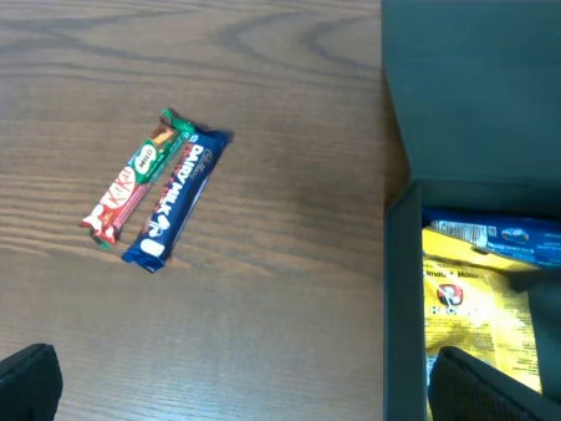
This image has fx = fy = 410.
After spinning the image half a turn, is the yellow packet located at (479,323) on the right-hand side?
No.
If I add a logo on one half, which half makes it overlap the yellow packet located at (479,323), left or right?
Right.
